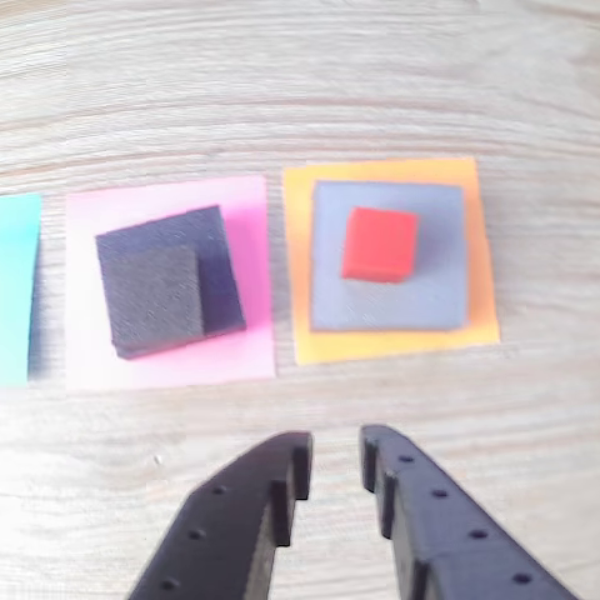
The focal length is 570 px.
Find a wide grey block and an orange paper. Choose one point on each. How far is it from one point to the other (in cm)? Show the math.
Wide grey block: at (448, 294), depth ≈ 29.6 cm
Orange paper: at (481, 331), depth ≈ 31.1 cm
Offset across the image ≈ 3.3 cm
Depth offset = 31.1 - 29.6 = 1.5 cm
Straight-line distance = √(offset across the image² + depth offset²) = √(3.3² + 1.5²) = 3.6 cm
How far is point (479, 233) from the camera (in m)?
0.32
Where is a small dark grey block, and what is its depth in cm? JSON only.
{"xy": [155, 300], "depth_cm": 26.7}
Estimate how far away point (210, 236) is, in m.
0.29
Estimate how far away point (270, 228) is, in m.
0.31
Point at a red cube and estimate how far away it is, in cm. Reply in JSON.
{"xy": [379, 244], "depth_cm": 27.6}
